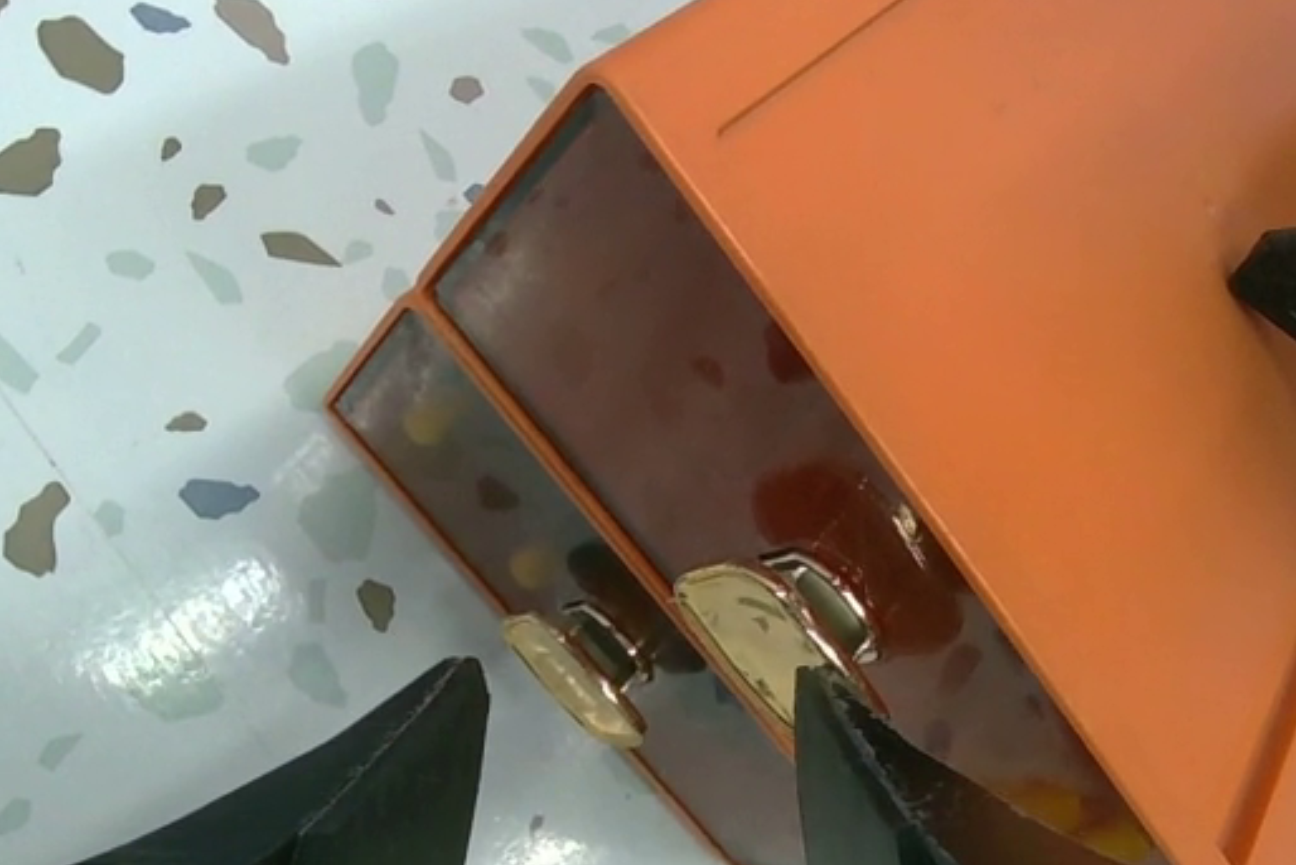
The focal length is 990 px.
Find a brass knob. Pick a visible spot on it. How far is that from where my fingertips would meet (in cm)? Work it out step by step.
Where the fingertips would meet: at (637, 682), depth ≈ 14.8 cm
Brass knob: at (583, 661), depth ≈ 21.2 cm
Forward = object depth - fingertip depth = 21.2 - 14.8 = 6.4 cm
Right of the fingertips ≈ -1.5 cm
Down from the fingertips ≈ 0.6 cm
Total distance = √(forward² + right² + down²) = √(6.4² + (-1.5)² + 0.6²) = 6.6 cm
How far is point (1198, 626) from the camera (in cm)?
16.2
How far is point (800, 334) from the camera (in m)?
0.123
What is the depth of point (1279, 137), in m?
0.211
